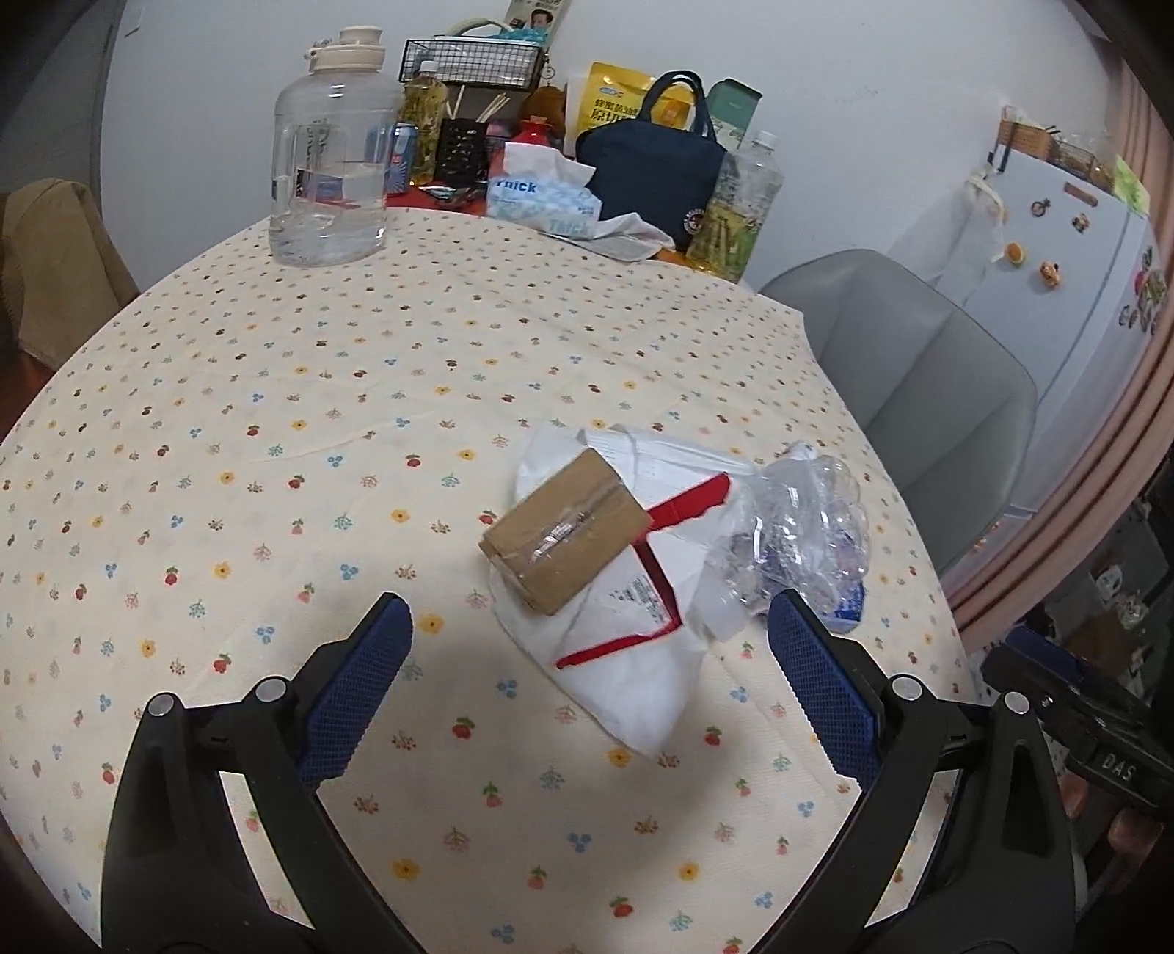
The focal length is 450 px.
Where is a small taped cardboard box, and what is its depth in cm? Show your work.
Position in the image: (552, 544)
Endpoints: (509, 582), (621, 482)
Span in the image = sqrt((621 - 509)^2 + (582 - 482)^2) = 150 px
Real span: about 4.6 cm
Depth = focal length * real span / span in the image = 450 * 4.6 / 150 = 13.8 cm
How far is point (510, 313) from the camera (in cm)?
31.6
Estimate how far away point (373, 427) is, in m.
0.205
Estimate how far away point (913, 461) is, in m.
0.504
